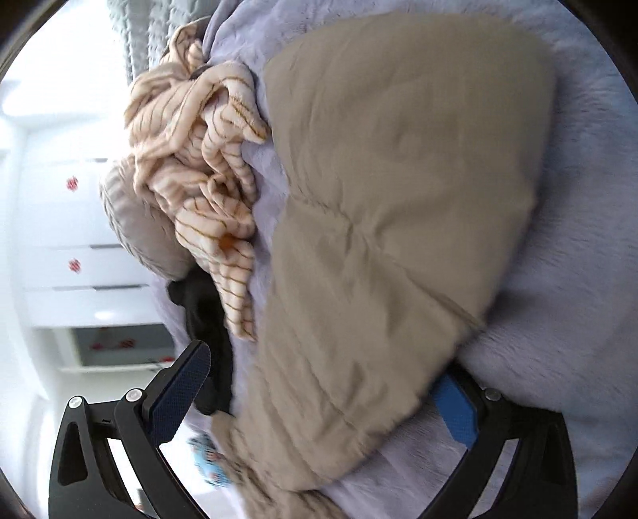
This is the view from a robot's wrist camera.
Quick one: depth of the spot at (317,451)? A rough figure will do.
17 centimeters

Relative to the camera, is the spot at (492,253) nearer than the spot at (237,441)? Answer yes or no.
yes

How far is the spot at (492,253) away from the spot at (110,212)? A rough figure will do.
51 centimeters

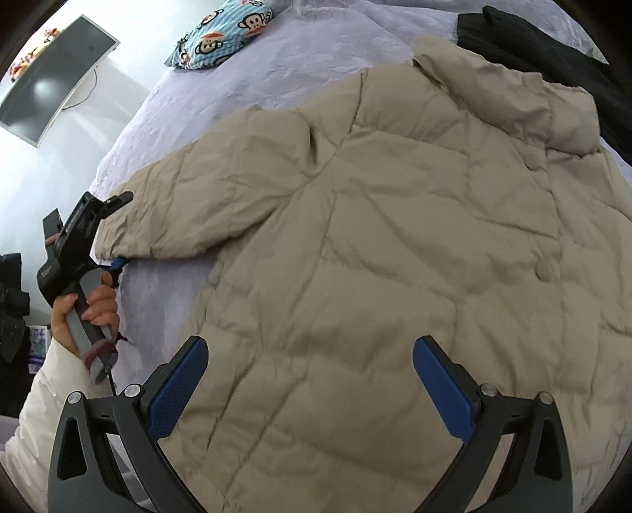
Quick one: depth of the spot at (409,145)? A rough figure will do.
17 centimeters

How far is the spot at (260,133) away from the spot at (296,61)? A rough figure will do.
22 centimeters

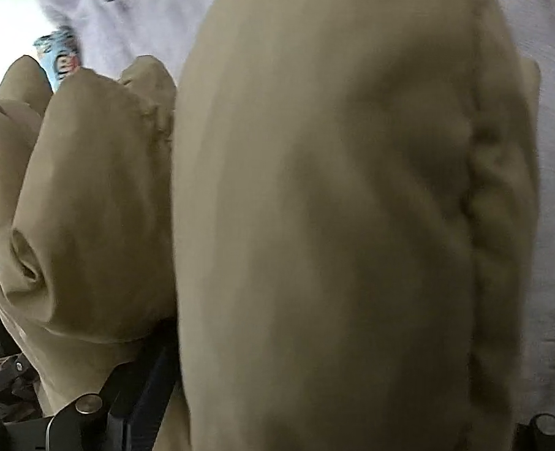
Quick one: depth of the spot at (135,2)? A rough figure will do.
42 centimeters

How far is the spot at (486,366) away from the spot at (543,116)? A rough figure will do.
9 centimeters

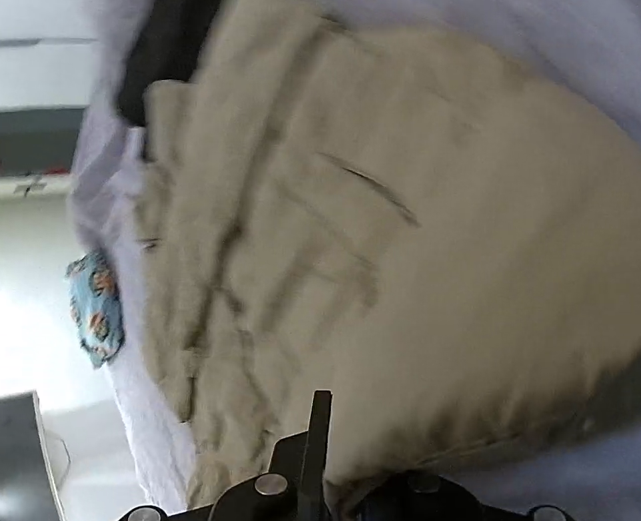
Quick one: depth of the spot at (243,1)? A rough figure will do.
32 centimeters

How far is the spot at (164,115) away from the spot at (293,89)? A rough figure will do.
24 centimeters

